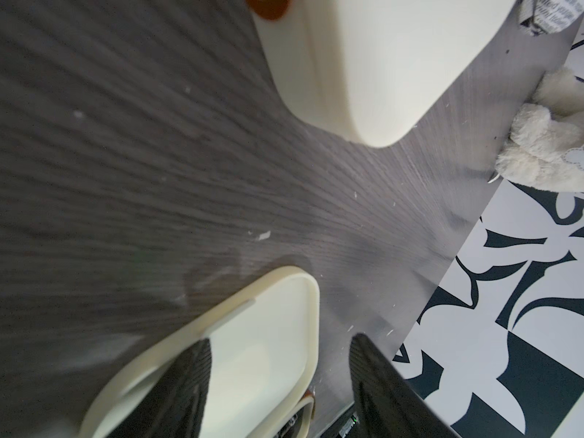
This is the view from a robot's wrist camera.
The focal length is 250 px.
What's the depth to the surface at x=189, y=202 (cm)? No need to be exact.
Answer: Approximately 7 cm.
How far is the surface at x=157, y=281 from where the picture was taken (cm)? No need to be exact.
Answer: Somewhere near 7 cm.
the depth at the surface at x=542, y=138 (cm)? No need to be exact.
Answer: About 36 cm.
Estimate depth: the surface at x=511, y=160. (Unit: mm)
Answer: Estimated at 407 mm.
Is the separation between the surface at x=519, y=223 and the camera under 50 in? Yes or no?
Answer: Yes.
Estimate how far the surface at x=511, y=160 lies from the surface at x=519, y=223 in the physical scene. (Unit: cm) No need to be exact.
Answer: About 34 cm.
